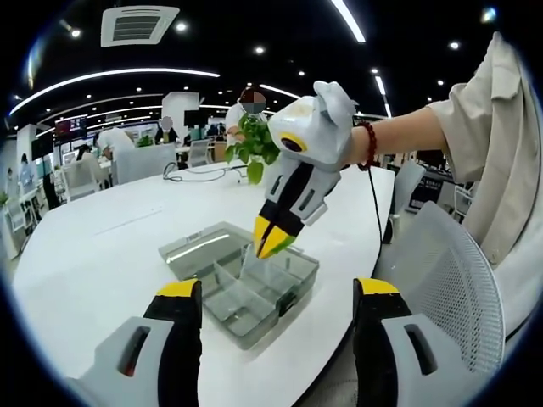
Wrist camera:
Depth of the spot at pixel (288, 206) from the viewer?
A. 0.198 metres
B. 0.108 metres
A
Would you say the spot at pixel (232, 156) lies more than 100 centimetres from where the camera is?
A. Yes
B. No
B
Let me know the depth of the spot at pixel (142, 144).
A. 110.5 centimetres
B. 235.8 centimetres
B
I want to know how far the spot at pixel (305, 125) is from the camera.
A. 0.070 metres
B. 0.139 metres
B
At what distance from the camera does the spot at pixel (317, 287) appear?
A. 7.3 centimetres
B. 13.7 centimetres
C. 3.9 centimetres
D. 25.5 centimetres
D
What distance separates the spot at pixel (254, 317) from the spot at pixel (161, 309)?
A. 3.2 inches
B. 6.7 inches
B
